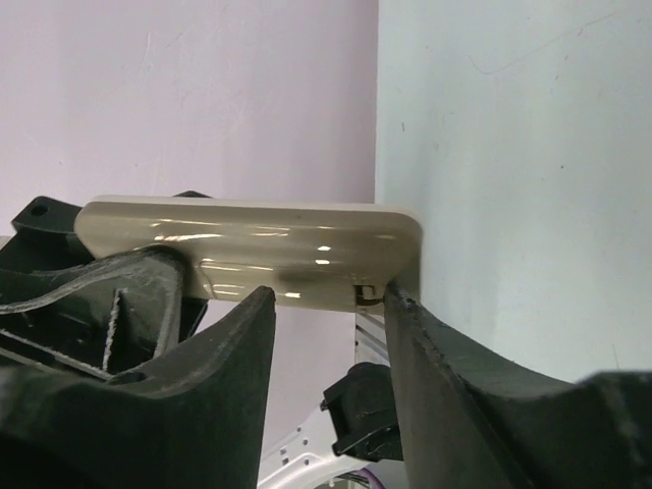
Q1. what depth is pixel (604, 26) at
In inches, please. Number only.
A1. 12.3

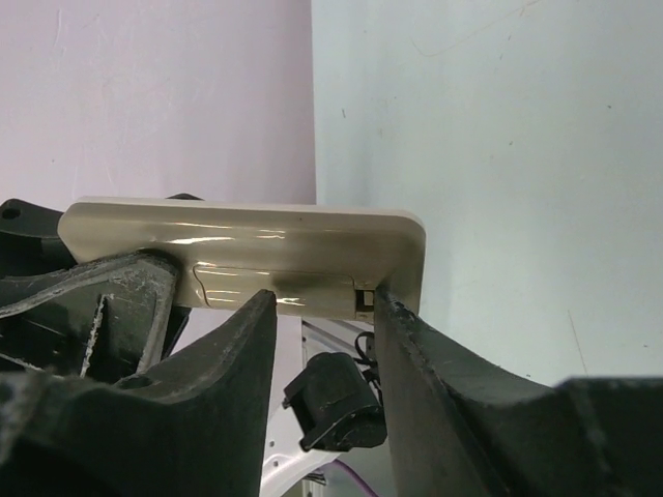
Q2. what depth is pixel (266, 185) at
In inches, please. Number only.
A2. 28.1

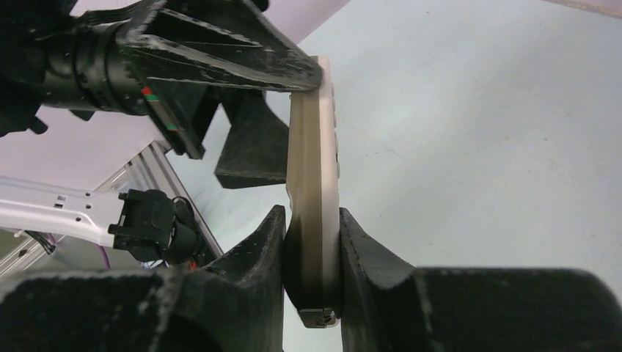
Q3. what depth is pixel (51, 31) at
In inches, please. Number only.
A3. 7.2

